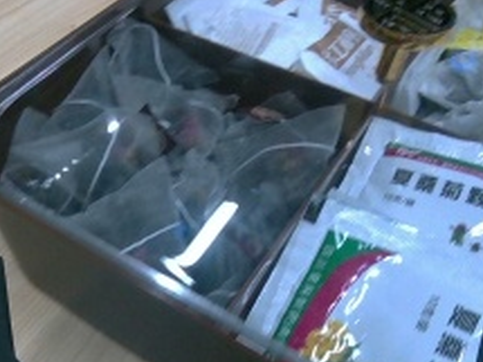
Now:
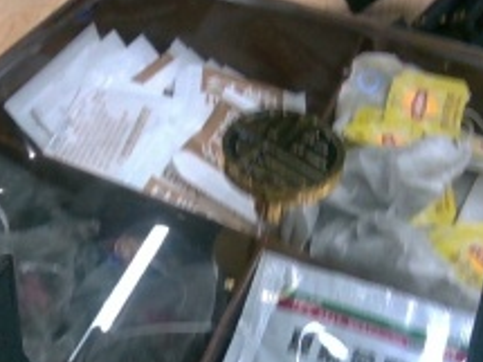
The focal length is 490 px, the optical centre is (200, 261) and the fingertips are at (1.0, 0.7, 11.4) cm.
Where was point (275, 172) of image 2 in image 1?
[402, 24]
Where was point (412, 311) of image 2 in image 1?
out of view
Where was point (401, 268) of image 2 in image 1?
out of view
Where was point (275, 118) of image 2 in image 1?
out of view
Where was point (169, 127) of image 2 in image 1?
[294, 36]
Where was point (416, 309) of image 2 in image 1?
out of view
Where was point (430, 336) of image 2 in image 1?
out of view
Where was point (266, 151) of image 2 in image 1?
[395, 12]
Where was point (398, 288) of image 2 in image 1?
out of view
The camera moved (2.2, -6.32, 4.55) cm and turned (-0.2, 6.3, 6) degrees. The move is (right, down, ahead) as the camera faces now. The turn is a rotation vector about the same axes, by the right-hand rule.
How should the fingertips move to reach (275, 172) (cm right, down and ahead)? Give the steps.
Same point in image 1: (402, 24)
Lens distortion: small
Without the rotation = (402, 24) rotated by (0.2, -6.3, -6) degrees = (317, 14)
Disparity in y = 14 − 172 = -158 px
Pixels from centre = 14 − 261 = -247 px
Depth = (focal length × move down − pixels from centre × move ahead) ÷ disparity = (490 × (-6.32) − (-247) × 4.55) ÷ (-158) = (-3096.8 − (-1123.85)) ÷ (-158) = -1972.95 ÷ (-158) = 12.5 cm
Right of the camera = (x − centre x) × depth ÷ focal length = (275 − 200) × 12.5 ÷ 490 = 1.9 cm
Down from the camera = (y − centre y) × depth ÷ focal length = (172 − 261) × 12.5 ÷ 490 = -2.3 cm
From the fingertips = (right, down, depth) − fingertips = (1.9, -2.3, 12.5) − (1.0, 0.7, 11.4) = (0.9, -3.0, 1.1) cm
Between the fingers? no
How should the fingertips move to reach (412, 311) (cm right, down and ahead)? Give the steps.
Same point in image 1: out of view, so can't triangulate
Depth ≈ 14.2 cm
Right of the camera = (x − centre x) × depth ÷ focal length = (412 − 200) × 14.2 ÷ 490 = 6.1 cm
Down from the camera = (y − centre y) × depth ÷ focal length = (311 − 261) × 14.2 ÷ 490 = 1.4 cm
From the fingertips = (right, down, depth) − fingertips = (6.1, 1.4, 14.2) − (1.0, 0.7, 11.4) = (5.1, 0.7, 2.8) cm
Between the fingers? no
